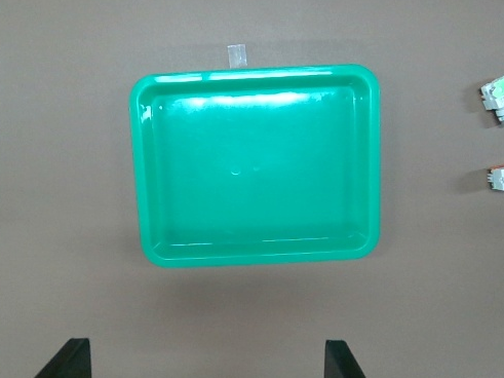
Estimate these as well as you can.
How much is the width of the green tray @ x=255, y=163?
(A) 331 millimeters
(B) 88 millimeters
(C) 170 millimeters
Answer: (A)
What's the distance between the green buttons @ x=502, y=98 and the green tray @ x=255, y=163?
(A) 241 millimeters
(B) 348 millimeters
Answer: (B)
